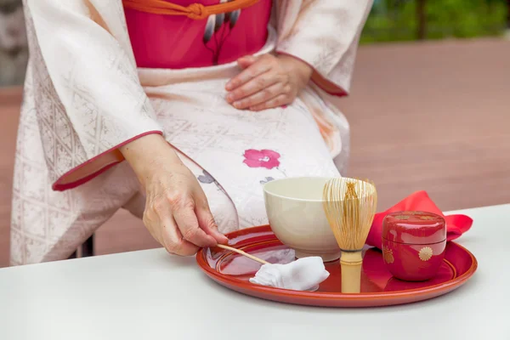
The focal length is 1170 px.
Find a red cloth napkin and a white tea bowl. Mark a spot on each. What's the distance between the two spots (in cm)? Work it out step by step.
Red cloth napkin: at (422, 206), depth ≈ 135.4 cm
White tea bowl: at (301, 216), depth ≈ 120.8 cm
Offset across the image ≈ 14.7 cm
Depth offset = 135.4 - 120.8 = 14.6 cm
Distance = √(offset across the image² + depth offset²) = √(14.7² + 14.6²) = 20.7 cm
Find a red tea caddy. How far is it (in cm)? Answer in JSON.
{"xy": [413, 244], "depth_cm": 116.6}
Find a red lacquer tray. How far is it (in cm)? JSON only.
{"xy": [329, 289], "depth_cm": 117.2}
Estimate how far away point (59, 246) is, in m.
1.669
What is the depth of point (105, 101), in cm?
146.1
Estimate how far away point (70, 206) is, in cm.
166.1
